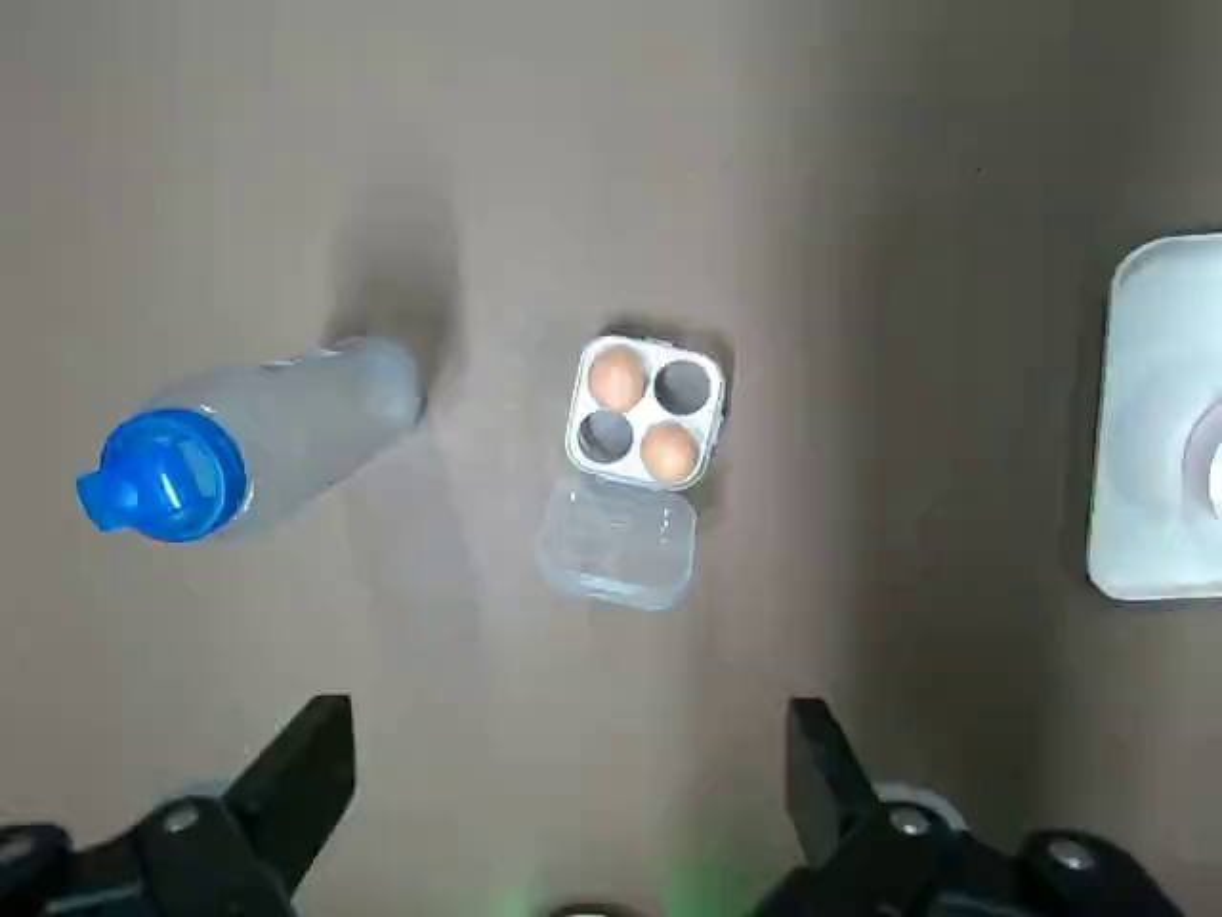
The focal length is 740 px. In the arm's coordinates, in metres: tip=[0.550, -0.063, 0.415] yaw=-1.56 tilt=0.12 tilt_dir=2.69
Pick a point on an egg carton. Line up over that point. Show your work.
Egg carton: at (648, 409)
Going straight down, the gripper lands at: (640, 415)
Offset right in the picture: about 0.006 m
Offset up in the picture: about 0.005 m
Picture right, in the arm's axes = (cos(yaw), sin(yaw)) = (cos(-1.56), sin(-1.56)) = (0.011, -1.000)
Picture up, in the arm's axes = (-sin(yaw), cos(yaw)) = (1.000, 0.011)
Move = offset right * picture right + offset up * picture up = 0.006 * (0.011, -1.000) + 0.005 * (1.000, 0.011) = (0.005, -0.006) m
New position = tip + move = (0.550, -0.063) + (0.005, -0.006) = (0.555, -0.069) m
Length of the move = sqrt(0.005^2 + (-0.006)^2) = 0.008 m
Already lined up (within 0.02 m)? 0.008 < 0.02, so yes
